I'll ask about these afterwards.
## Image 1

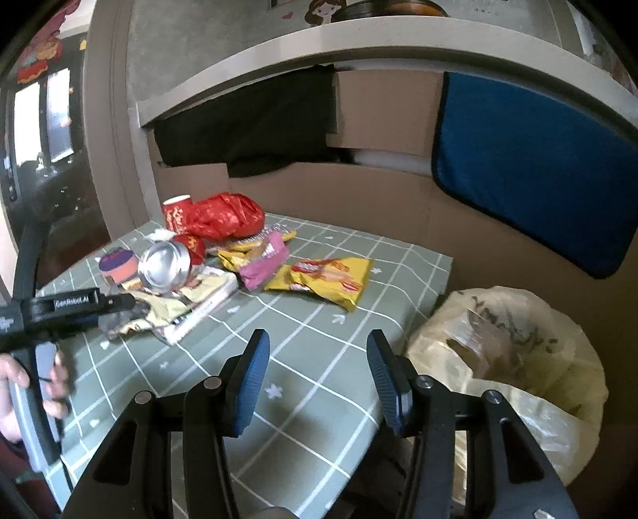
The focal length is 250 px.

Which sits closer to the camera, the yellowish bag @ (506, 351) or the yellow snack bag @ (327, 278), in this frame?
The yellowish bag is in front.

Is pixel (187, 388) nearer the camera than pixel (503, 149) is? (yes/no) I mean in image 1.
yes

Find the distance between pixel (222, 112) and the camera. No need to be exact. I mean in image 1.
Roughly 41 cm from the viewpoint.

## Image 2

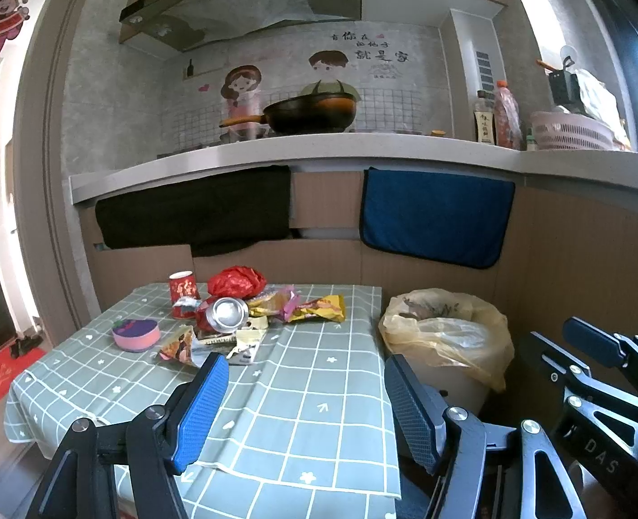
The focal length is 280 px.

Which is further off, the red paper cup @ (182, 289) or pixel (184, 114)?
Pixel (184, 114) sits farther back.

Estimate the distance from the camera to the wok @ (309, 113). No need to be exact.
That's 72 cm.

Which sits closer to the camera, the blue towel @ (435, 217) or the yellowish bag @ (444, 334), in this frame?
The closer one is the yellowish bag.

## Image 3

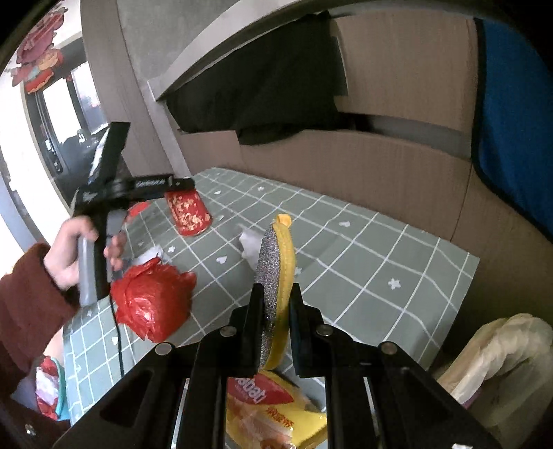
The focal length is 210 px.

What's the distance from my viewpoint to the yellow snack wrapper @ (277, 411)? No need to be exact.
Close to 11 cm.

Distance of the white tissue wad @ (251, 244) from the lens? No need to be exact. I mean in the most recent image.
Maybe 24 cm.

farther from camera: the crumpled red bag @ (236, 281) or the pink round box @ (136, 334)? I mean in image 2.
The crumpled red bag, it's more distant.

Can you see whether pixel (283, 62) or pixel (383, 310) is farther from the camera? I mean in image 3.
It would be pixel (283, 62).

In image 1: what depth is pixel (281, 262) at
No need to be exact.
About 25 cm from the camera.

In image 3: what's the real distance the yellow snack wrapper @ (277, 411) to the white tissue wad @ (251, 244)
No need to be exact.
They're about 17 cm apart.

